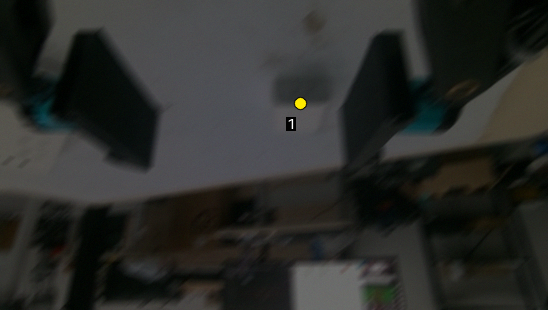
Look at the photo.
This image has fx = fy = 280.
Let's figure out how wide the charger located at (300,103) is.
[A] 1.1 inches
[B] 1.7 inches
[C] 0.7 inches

B

